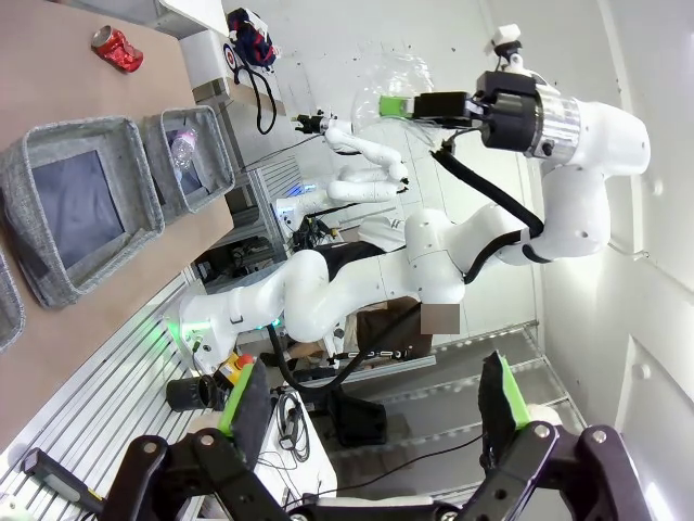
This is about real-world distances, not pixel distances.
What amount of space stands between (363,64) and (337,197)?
1.868 metres

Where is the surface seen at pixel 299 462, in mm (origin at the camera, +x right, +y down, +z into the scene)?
(-170, 657, 1194)

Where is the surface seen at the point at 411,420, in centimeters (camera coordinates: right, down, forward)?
(53.7, 136.4, 327.0)

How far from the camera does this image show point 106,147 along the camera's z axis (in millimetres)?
575

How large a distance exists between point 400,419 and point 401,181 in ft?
7.242

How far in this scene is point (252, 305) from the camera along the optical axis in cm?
93.0

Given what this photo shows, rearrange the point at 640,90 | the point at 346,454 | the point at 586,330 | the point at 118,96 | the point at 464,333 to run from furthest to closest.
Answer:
the point at 464,333 > the point at 346,454 > the point at 586,330 > the point at 640,90 > the point at 118,96

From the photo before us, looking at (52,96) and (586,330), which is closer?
(52,96)

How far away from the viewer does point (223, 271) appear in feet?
7.902

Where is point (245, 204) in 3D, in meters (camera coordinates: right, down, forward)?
(-0.603, -0.353, 2.182)

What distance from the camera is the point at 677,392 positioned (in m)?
1.518

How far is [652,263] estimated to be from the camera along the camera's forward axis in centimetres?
166.4

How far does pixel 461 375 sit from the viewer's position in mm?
3617

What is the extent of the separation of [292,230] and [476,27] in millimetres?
2588

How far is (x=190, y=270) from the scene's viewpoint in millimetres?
1080

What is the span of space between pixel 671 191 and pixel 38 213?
2149 mm

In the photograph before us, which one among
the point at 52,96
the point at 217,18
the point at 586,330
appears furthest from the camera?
the point at 586,330

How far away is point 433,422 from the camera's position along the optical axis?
3.188 meters

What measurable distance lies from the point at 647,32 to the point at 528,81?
5.257ft

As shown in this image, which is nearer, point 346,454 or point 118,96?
point 118,96

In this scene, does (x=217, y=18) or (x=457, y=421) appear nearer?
(x=217, y=18)

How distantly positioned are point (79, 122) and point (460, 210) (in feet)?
11.452

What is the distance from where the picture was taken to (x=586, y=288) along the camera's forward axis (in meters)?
2.581
